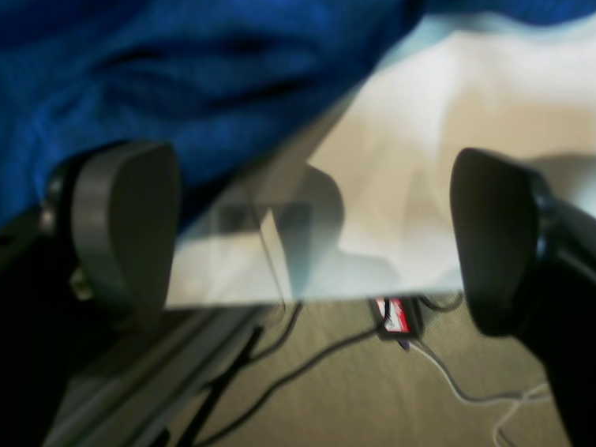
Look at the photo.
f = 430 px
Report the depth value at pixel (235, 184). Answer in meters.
0.179 meters.

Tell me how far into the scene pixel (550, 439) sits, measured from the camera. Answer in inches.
37.7 inches.

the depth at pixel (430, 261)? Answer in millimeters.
156 millimeters.

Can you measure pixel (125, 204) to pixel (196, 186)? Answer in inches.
3.9 inches.

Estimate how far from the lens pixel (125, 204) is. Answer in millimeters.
77 millimeters.

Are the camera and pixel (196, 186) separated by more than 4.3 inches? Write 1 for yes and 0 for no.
1

